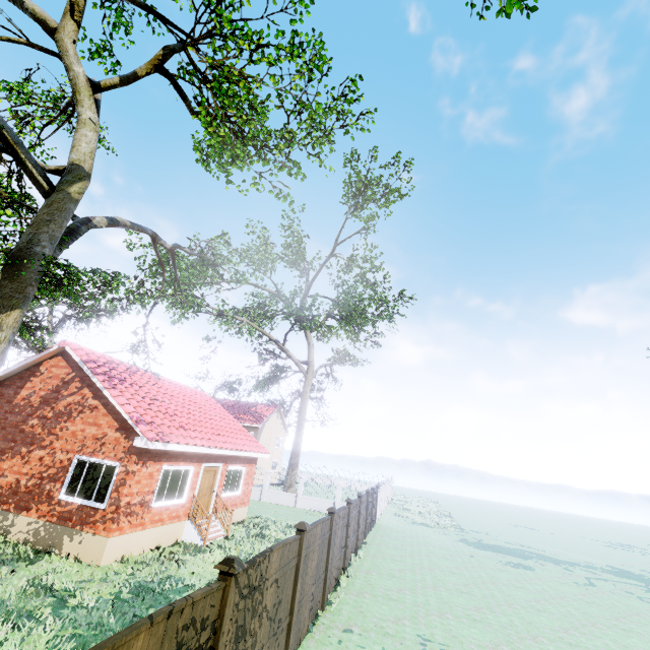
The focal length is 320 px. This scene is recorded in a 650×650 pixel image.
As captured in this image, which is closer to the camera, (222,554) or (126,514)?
(126,514)

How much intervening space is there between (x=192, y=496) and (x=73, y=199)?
39.6ft

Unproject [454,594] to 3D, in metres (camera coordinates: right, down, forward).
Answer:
(4.76, 9.91, 11.95)

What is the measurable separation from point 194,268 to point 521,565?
25.7m

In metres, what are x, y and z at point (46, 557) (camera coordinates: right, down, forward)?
(-8.28, 6.89, 9.65)

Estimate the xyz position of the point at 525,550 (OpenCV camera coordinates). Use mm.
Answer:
(13520, 15232, 21906)

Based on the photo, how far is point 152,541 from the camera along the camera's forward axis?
1196 cm

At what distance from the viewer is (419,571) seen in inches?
556

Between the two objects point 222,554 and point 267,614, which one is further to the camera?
point 222,554

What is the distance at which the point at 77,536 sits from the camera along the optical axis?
10430 mm

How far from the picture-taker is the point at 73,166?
30.3 ft

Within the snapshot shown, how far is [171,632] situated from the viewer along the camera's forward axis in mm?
3289

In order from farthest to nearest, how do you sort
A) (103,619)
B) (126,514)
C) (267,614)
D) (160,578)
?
(126,514) > (160,578) > (103,619) > (267,614)

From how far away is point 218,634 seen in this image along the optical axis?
13.2 ft

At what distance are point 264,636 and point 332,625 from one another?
4112 millimetres

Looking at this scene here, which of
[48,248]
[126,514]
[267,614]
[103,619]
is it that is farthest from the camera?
[126,514]

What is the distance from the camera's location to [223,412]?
2103 cm

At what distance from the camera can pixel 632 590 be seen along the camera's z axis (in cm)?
1594

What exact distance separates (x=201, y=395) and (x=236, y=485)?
6.35 m

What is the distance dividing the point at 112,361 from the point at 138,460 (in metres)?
5.87

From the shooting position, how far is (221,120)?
1351cm

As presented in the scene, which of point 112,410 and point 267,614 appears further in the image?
point 112,410

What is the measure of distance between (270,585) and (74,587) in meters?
6.68
